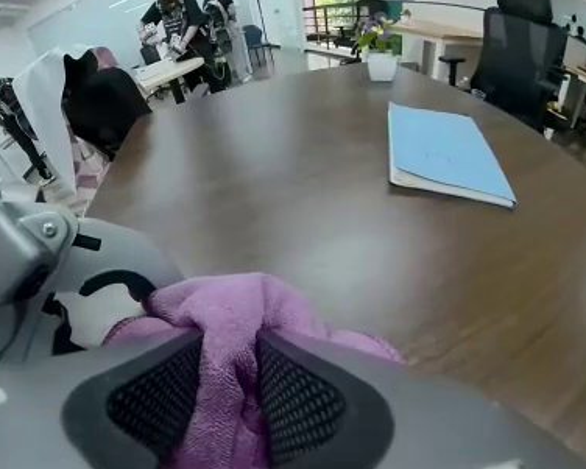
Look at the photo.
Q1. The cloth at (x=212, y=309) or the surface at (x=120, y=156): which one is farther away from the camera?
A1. surface at (x=120, y=156)

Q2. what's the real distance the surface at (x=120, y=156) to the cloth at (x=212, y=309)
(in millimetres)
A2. 457

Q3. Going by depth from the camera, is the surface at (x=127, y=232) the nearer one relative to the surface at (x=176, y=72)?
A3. yes

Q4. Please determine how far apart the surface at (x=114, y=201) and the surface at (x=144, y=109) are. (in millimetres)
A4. 633

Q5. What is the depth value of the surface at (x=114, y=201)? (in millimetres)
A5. 278

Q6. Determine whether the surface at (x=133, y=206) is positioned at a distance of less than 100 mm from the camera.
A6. no

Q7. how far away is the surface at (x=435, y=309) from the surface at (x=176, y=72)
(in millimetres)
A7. 1583

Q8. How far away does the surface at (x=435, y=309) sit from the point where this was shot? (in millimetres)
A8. 172

